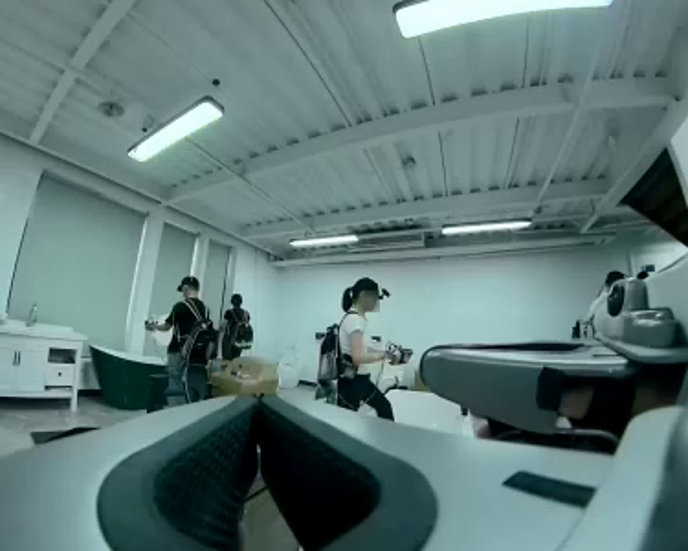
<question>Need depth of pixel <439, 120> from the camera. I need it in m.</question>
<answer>2.04</answer>
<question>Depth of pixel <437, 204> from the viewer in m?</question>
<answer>3.71</answer>
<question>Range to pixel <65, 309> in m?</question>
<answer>2.06</answer>
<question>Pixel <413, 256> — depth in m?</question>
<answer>4.93</answer>
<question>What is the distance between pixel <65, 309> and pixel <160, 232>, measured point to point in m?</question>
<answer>1.69</answer>
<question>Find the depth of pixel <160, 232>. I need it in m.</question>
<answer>3.30</answer>
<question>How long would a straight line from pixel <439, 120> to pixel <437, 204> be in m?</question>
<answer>1.75</answer>
